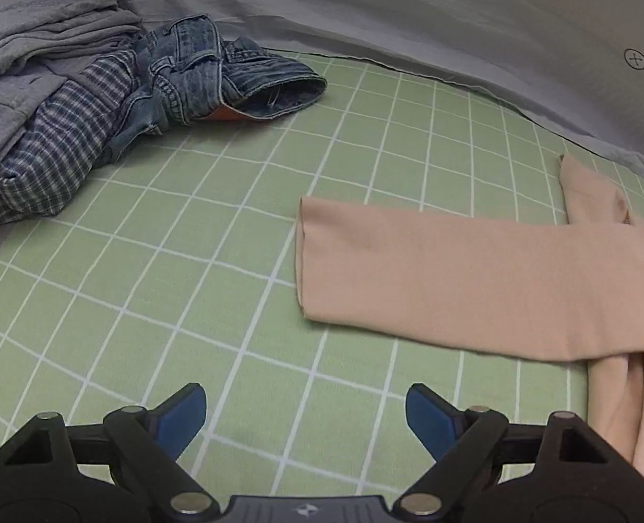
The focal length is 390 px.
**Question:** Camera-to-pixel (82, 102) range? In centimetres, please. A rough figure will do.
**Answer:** 24 centimetres.

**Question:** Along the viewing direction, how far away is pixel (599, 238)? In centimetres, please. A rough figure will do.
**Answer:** 25 centimetres.

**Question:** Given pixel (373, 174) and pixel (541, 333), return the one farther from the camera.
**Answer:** Pixel (373, 174).

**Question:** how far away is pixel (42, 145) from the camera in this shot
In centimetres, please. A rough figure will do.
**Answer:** 21 centimetres.

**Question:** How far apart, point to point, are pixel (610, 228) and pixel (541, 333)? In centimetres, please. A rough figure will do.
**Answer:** 12 centimetres.

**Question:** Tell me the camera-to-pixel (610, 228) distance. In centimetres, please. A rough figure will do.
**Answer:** 24 centimetres.

